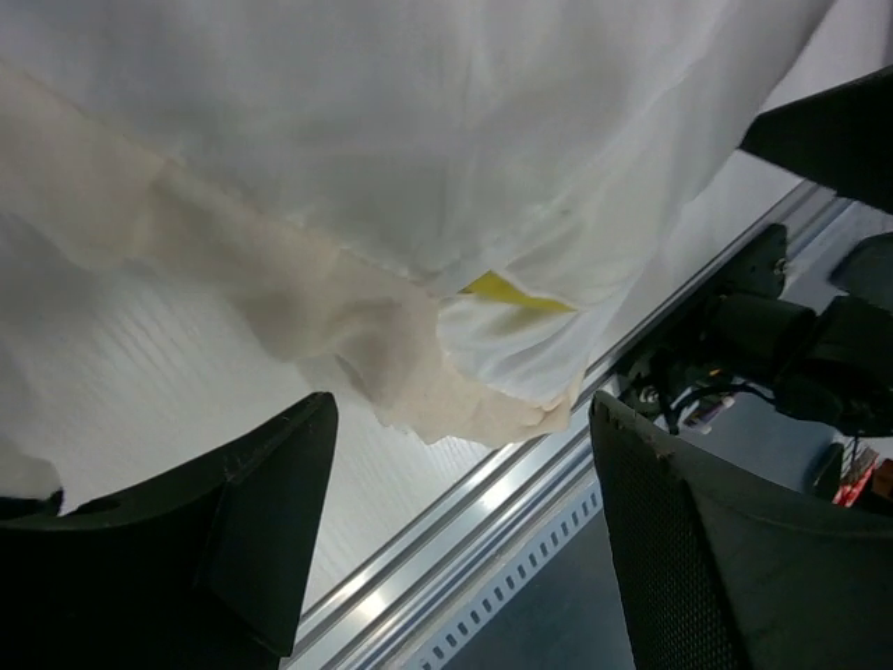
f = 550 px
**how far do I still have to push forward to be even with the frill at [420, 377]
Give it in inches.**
2.2 in

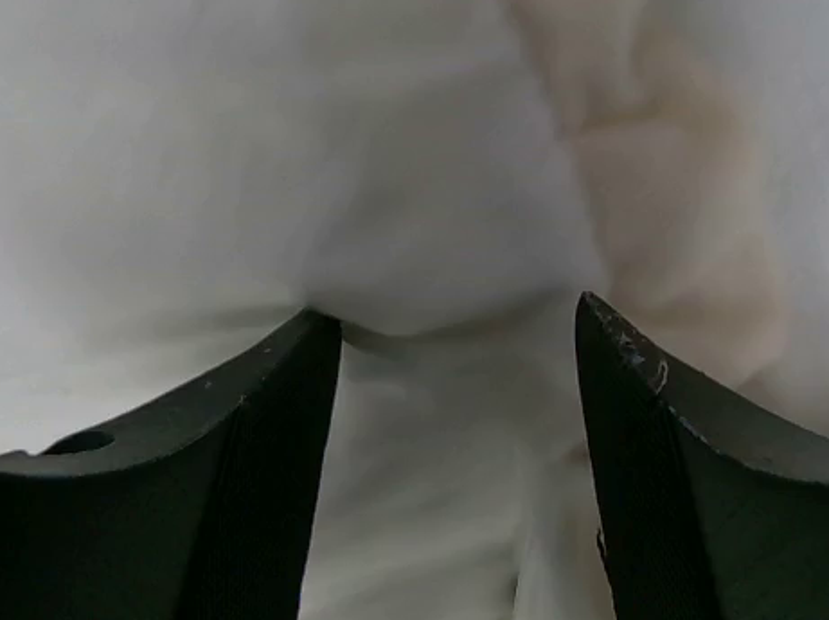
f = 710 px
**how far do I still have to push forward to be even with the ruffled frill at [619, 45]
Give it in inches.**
1.2 in

